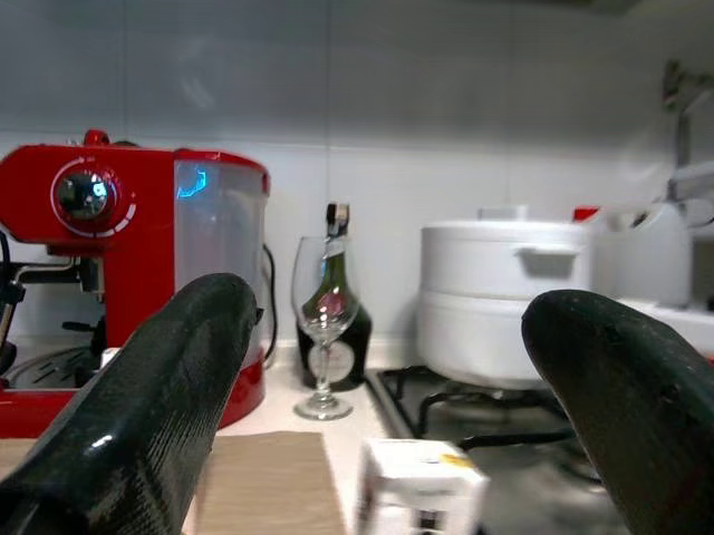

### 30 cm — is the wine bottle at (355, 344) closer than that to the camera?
No.

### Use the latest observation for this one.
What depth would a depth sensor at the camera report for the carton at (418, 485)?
18.6 cm.

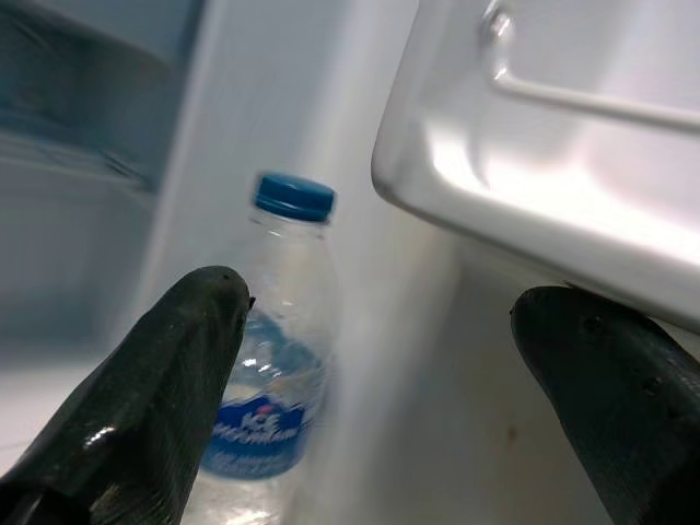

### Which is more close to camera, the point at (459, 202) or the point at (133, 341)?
The point at (133, 341).

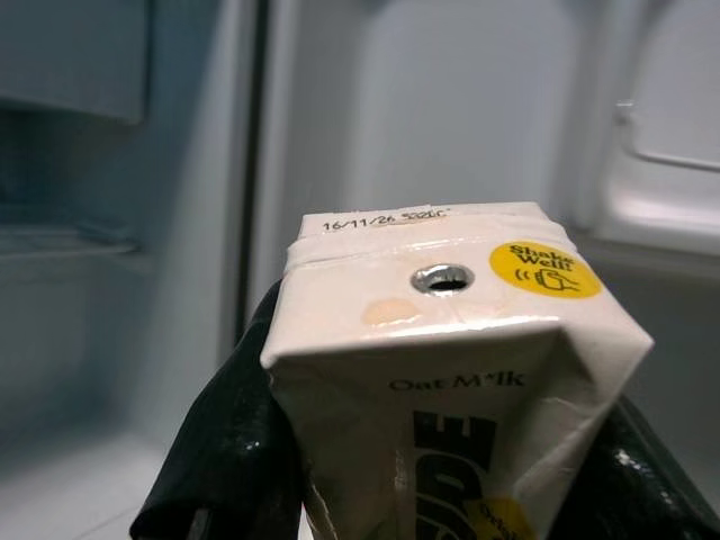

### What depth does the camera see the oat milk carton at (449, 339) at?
5.3 cm.

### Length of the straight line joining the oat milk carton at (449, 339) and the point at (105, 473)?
39.9 cm.

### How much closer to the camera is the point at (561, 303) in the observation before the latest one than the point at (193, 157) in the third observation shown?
23.9 cm.

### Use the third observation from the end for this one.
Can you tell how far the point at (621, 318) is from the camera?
7.6 cm.

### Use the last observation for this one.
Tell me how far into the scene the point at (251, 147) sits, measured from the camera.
29.9 cm.

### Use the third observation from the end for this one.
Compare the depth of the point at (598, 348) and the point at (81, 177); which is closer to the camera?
The point at (598, 348).

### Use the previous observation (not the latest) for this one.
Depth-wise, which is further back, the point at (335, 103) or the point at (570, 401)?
The point at (335, 103).

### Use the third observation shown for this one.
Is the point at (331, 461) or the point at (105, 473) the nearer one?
The point at (331, 461).

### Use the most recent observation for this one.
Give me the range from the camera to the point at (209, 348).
32.7 cm.

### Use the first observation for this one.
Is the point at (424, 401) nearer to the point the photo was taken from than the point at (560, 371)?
No.

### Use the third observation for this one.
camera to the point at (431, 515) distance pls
6.8 cm.

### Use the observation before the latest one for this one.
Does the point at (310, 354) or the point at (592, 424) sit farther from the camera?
The point at (310, 354).

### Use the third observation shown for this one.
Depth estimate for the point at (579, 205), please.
19.4 cm.

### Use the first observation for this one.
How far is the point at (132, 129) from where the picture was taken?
62.0 cm.

